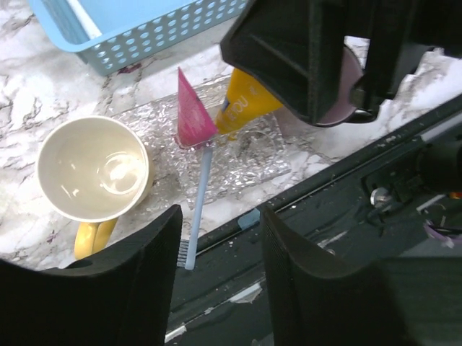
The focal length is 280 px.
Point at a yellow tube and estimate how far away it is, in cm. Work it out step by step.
Position in the image: (249, 101)
Endpoints: (230, 80), (251, 120)
Apparent size = sqrt((251 - 230)^2 + (120 - 80)^2) = 45 px
Actual size ≈ 3.8 cm
Depth = focal length * actual size / apparent size = 280 * 3.8 / 45 = 23.6 cm
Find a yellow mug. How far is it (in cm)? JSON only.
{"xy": [95, 169], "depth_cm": 29.8}
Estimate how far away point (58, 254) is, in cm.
30.0
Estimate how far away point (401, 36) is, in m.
0.089
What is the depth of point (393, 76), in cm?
9.9
